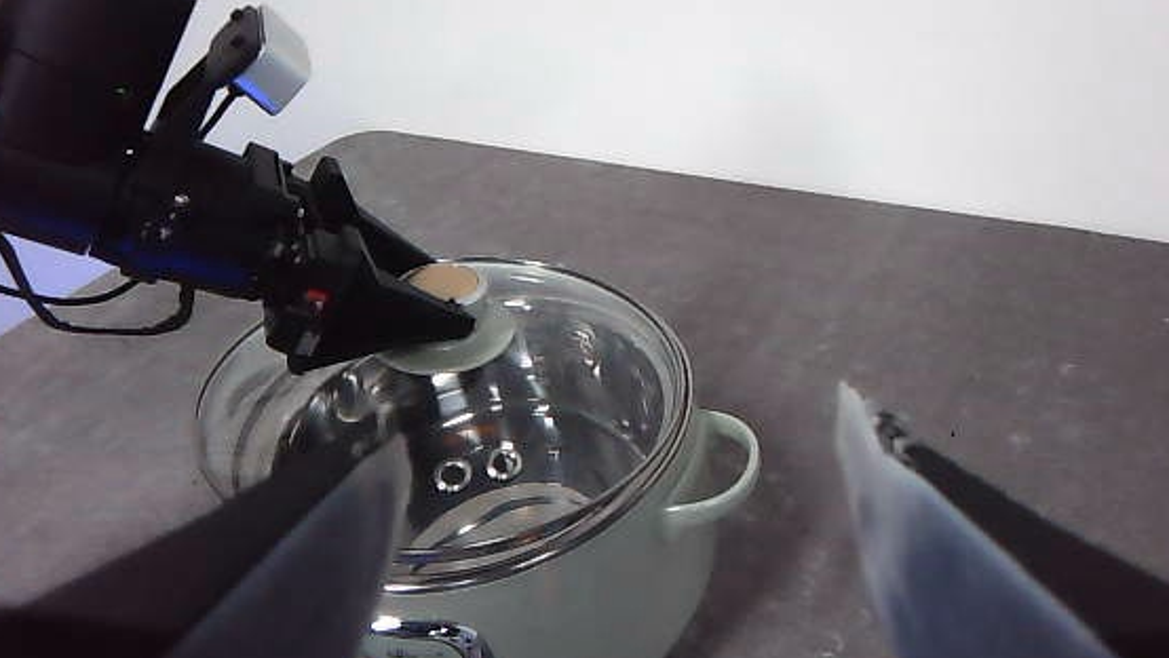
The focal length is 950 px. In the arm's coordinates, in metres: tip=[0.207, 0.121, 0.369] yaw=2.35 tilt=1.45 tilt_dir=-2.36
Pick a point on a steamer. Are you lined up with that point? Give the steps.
Steamer: pixel (593, 578)
Where the gripper would land if lowered straight down: below the image
Offset right in the image ≈ -0.027 m
Offset up in the image ≈ 0.191 m
Image right, in the arm's axes = (cos(yaw), sin(yaw)) = (cos(2.35), sin(2.35)) = (-0.703, 0.711)
Image up, in the arm's axes = (-sin(yaw), cos(yaw)) = (-0.711, -0.703)
Move = offset right × image right + offset up × image up = -0.027 × (-0.703, 0.711) + 0.191 × (-0.711, -0.703) = (-0.117, -0.153) m
New position = tip + move = (0.207, 0.121) + (-0.117, -0.153) = (0.090, -0.032) m
Length of the move = √((-0.117)² + (-0.153)²) = 0.193 m
Lined up (within 0.02 m)? 0.193 ≥ 0.02, so no
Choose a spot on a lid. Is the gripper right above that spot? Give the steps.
Lid: pixel (551, 380)
Where the gripper would land if lowered straight down: below the image
Offset right in the image ≈ -0.057 m
Offset up in the image ≈ 0.347 m
Image right, in the arm's axes = (cos(yaw), sin(yaw)) = (cos(2.35), sin(2.35)) = (-0.703, 0.711)
Image up, in the arm's axes = (-sin(yaw), cos(yaw)) = (-0.711, -0.703)
Move = offset right × image right + offset up × image up = -0.057 × (-0.703, 0.711) + 0.347 × (-0.711, -0.703) = (-0.207, -0.284) m
New position = tip + move = (0.207, 0.121) + (-0.207, -0.284) = (0.000, -0.163) m
Length of the move = √((-0.207)² + (-0.284)²) = 0.351 m
Lined up (within 0.02 m)? 0.351 ≥ 0.02, so no
